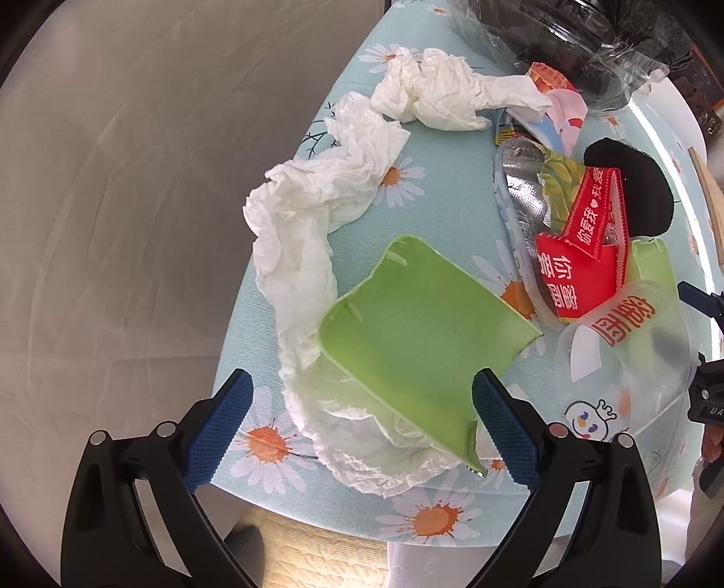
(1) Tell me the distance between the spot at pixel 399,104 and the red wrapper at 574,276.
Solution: 14.0 cm
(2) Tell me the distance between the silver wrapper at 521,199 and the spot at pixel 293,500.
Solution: 21.5 cm
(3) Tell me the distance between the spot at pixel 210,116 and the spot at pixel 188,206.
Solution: 12.9 cm
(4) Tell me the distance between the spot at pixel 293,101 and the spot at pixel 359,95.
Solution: 44.2 cm
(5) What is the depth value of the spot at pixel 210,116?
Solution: 28.0 cm
